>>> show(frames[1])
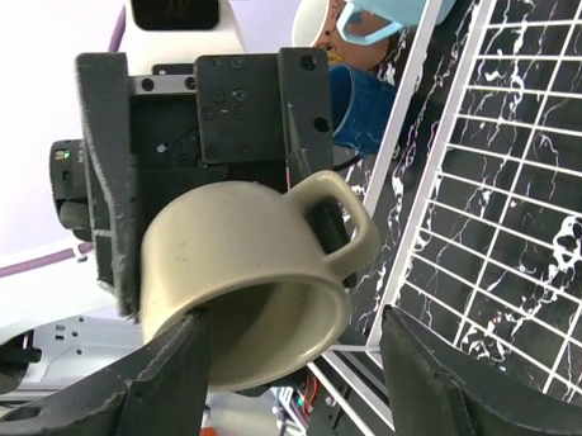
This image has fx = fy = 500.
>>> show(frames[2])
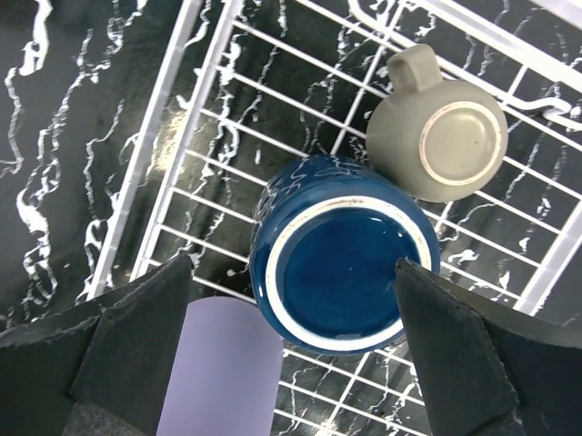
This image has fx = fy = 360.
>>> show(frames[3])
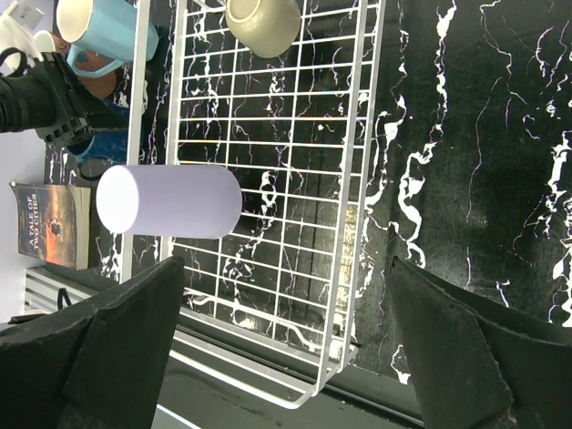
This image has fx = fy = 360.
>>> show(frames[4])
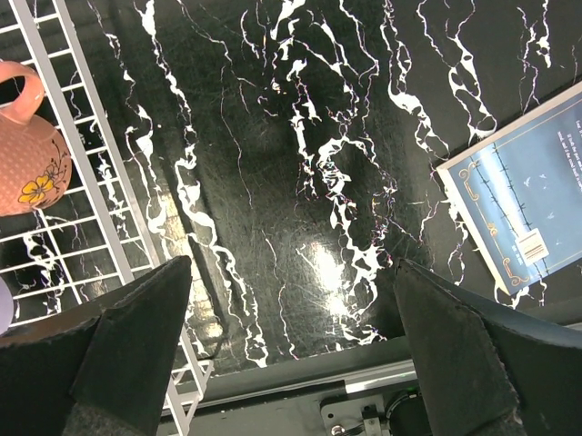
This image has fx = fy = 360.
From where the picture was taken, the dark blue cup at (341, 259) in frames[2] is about 0.149 m away.
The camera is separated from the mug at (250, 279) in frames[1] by 0.134 m.
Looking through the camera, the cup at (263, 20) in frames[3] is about 0.335 m away.
